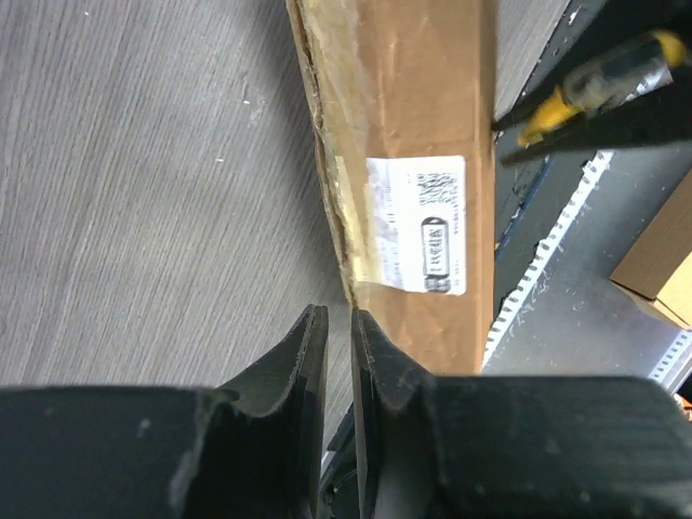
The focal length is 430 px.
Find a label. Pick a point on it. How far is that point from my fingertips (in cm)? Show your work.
Where the fingertips would meet: at (337, 314), depth: about 14.9 cm
Label: at (418, 194), depth: about 20.1 cm
Forward = object depth - fingertip depth = 20.1 - 14.9 = 5.2 cm
Right of the fingertips: about 3.7 cm
Down from the fingertips: about -5.0 cm
Total distance = sqrt(forward^2 + right^2 + down^2) = sqrt(5.2^2 + 3.7^2 + (-5.0)^2) = 8.1 cm
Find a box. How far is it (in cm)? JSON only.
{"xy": [400, 72], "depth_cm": 17.6}
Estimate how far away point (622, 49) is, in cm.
14.3
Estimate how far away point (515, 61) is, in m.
0.29
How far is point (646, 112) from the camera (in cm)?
14.8
